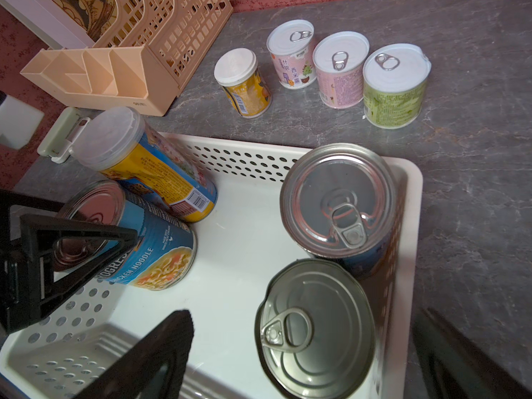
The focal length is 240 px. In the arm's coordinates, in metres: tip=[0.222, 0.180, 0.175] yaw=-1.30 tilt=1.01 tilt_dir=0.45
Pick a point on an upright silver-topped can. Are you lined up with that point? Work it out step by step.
Upright silver-topped can: pixel (316, 330)
Going straight down, the gripper lands at: (326, 329)
Gap right in the image ≈ -0.005 m
Gap up in the image ≈ -0.001 m
Image right, in the arm's axes = (cos(yaw), sin(yaw)) = (cos(-1.30), sin(-1.30)) = (0.267, -0.964)
Image up, in the arm's axes = (-sin(yaw), cos(yaw)) = (0.964, 0.267)
Move = gap right × image right + gap up × image up = -0.005 × (0.267, -0.964) + (-0.001) × (0.964, 0.267) = (-0.002, 0.005) m
Target = tip + move = (0.222, 0.180) + (-0.002, 0.005) = (0.220, 0.185) m
Length of the move = √((-0.002)² + 0.005²) = 0.005 m
Lined up (within 0.02 m)? 0.005 < 0.02, so yes
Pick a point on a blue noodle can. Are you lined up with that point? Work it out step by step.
Blue noodle can: pixel (153, 249)
Going straight down, the gripper lands at: (326, 329)
Gap right in the image ≈ -0.179 m
Gap up in the image ≈ 0.065 m
Image right, in the arm's axes = (cos(yaw), sin(yaw)) = (cos(-1.30), sin(-1.30)) = (0.267, -0.964)
Image up, in the arm's axes = (-sin(yaw), cos(yaw)) = (0.964, 0.267)
Move = gap right × image right + gap up × image up = -0.179 × (0.267, -0.964) + 0.065 × (0.964, 0.267) = (0.015, 0.190) m
Target = tip + move = (0.222, 0.180) + (0.015, 0.190) = (0.237, 0.370) m
Length of the move = √(0.015² + 0.190²) = 0.191 m
Lined up (within 0.02 m)? 0.191 ≥ 0.02, so no
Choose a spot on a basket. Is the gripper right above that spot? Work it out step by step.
Basket: pixel (414, 201)
Going straight down, the gripper lands at: (326, 329)
Gap right in the image ≈ 0.070 m
Gap up in the image ≈ 0.082 m
Image right, in the arm's axes = (cos(yaw), sin(yaw)) = (cos(-1.30), sin(-1.30)) = (0.267, -0.964)
Image up, in the arm's axes = (-sin(yaw), cos(yaw)) = (0.964, 0.267)
Move = gap right × image right + gap up × image up = 0.070 × (0.267, -0.964) + 0.082 × (0.964, 0.267) = (0.098, -0.046) m
Target = tip + move = (0.222, 0.180) + (0.098, -0.046) = (0.320, 0.134) m
Length of the move = √(0.098² + (-0.046)²) = 0.108 m
Lined up (within 0.02 m)? 0.108 ≥ 0.02, so no
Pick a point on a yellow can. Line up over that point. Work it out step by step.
Yellow can: pixel (153, 167)
Going straight down, the gripper lands at: (326, 329)
Gap right in the image ≈ -0.171 m
Gap up in the image ≈ 0.133 m
Image right, in the arm's axes = (cos(yaw), sin(yaw)) = (cos(-1.30), sin(-1.30)) = (0.267, -0.964)
Image up, in the arm's axes = (-sin(yaw), cos(yaw)) = (0.964, 0.267)
Move = gap right × image right + gap up × image up = -0.171 × (0.267, -0.964) + 0.133 × (0.964, 0.267) = (0.083, 0.200) m
Target = tip + move = (0.222, 0.180) + (0.083, 0.200) = (0.305, 0.380) m
Length of the move = √(0.083² + 0.200²) = 0.217 m
Lined up before the move (within 0.02 m)? 0.217 ≥ 0.02, so no
